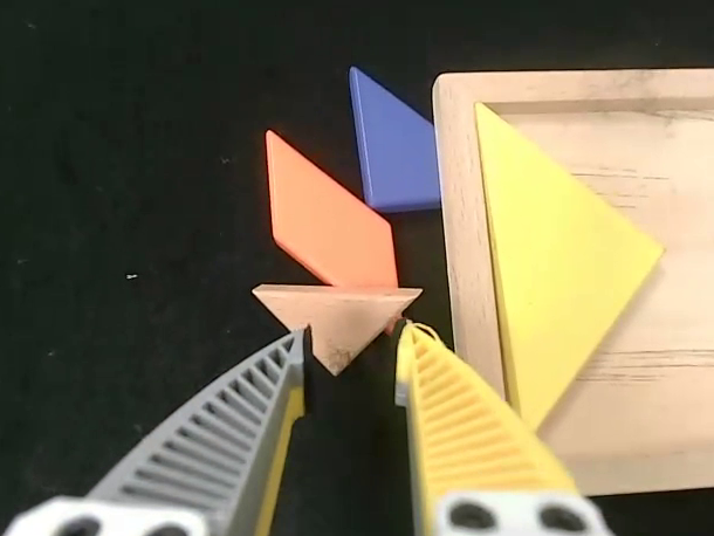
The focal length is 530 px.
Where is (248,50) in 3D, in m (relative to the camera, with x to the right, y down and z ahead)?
(-0.036, -0.073, 0.178)

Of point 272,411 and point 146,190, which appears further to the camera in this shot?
point 146,190

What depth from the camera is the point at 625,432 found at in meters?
0.15

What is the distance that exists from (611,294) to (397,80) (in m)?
0.09

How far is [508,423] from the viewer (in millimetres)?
96

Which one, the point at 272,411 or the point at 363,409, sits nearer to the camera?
the point at 272,411

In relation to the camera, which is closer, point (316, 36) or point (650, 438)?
point (650, 438)

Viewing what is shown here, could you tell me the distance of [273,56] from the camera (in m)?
0.18

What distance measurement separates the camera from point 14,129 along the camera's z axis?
0.17 metres

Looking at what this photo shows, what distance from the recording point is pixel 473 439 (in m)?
0.09

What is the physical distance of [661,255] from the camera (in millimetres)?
155

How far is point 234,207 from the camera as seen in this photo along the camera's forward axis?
0.17m

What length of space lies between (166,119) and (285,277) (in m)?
0.07

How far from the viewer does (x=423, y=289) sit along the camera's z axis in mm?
160

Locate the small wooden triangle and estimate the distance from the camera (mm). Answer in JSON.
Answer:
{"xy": [337, 318], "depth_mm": 146}

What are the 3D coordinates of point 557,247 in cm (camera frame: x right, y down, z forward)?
(5.7, -0.6, 15.4)

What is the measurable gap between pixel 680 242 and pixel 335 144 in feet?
0.36

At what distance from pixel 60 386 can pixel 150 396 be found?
1.03 inches
